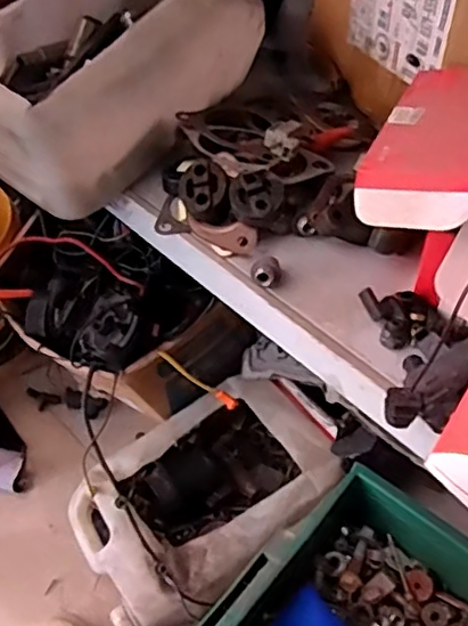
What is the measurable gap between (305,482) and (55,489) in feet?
1.343

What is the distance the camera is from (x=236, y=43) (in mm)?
740

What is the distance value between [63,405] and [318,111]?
1.990 ft

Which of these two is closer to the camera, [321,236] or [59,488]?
[321,236]

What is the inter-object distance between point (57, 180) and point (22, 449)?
50.7 centimetres

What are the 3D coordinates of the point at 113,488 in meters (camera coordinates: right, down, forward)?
(-0.157, 0.229, 0.847)

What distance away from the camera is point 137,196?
28.33 inches

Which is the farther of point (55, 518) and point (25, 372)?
point (25, 372)

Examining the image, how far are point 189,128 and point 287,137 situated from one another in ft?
0.345

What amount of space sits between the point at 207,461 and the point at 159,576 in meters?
0.177

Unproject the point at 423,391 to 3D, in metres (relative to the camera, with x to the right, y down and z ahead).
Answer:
(0.146, 0.061, 0.516)

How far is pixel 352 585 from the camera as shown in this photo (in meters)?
0.649

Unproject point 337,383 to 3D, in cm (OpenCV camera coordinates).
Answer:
(9.4, 6.4, 60.1)

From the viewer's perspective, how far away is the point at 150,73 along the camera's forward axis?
667 millimetres

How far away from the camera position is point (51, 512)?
99.5cm

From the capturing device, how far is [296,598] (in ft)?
2.064

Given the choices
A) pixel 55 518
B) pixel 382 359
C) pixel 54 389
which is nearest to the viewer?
pixel 382 359

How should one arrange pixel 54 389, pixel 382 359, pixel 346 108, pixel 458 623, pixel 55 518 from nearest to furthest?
pixel 382 359 → pixel 458 623 → pixel 346 108 → pixel 55 518 → pixel 54 389

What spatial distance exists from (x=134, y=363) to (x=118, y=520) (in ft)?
0.657

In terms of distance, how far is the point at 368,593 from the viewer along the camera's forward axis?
0.647 metres

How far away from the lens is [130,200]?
0.723 meters

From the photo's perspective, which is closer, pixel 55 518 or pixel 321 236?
pixel 321 236

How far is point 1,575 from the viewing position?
0.957 m
